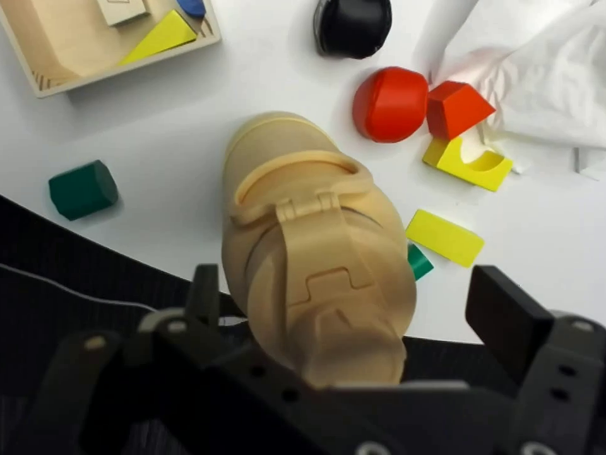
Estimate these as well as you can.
Q: How wide is the red block at (459, 108), so I know how far to open the claw?
A: Approx. 1.7 inches
Q: Does the yellow block at (434, 232) fit in 0.55 inches of space side to side?
A: No
Q: What's your best estimate of how long the yellow block at (434, 232) is?
A: Approx. 2.5 inches
Q: In terms of depth, which comes first from the camera: the yellow block at (434, 232) or the red block at (459, 108)?
A: The red block
